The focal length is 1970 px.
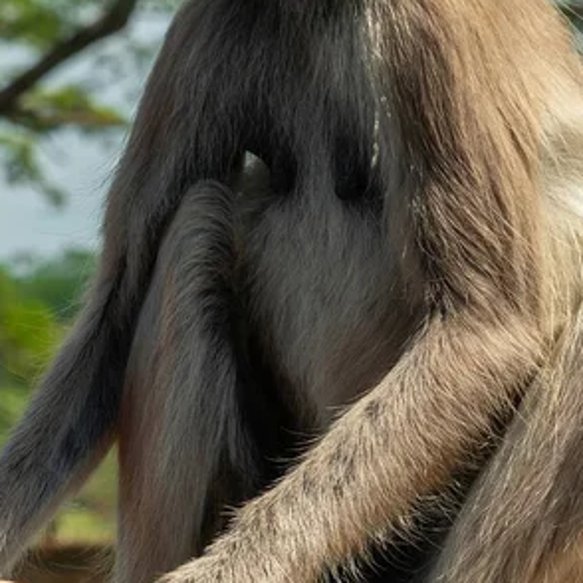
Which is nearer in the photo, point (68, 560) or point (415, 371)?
point (415, 371)

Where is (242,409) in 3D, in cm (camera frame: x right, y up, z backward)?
(-9, -21, -354)

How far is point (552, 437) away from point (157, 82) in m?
1.13

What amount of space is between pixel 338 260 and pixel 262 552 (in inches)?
27.0

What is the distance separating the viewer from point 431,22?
11.6 feet

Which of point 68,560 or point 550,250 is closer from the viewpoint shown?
point 550,250

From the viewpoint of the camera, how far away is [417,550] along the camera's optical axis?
3.53 m

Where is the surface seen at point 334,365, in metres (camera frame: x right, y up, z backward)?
(0.08, -0.13, -3.54)

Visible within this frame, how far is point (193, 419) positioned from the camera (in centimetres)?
345

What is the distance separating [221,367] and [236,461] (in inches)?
6.6

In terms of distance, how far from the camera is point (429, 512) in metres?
3.46

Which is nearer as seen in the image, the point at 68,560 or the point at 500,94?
the point at 500,94

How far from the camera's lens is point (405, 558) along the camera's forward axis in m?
3.55

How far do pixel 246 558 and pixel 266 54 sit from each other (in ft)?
3.80

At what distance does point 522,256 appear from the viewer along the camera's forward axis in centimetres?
341

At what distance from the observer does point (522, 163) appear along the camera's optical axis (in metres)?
3.50

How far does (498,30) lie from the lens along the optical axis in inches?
143

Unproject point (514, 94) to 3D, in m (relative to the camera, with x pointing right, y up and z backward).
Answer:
(0.40, 0.35, -3.54)

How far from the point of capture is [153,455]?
11.4 ft

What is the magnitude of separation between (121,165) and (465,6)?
0.78 meters

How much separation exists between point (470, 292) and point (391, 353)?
0.23 meters
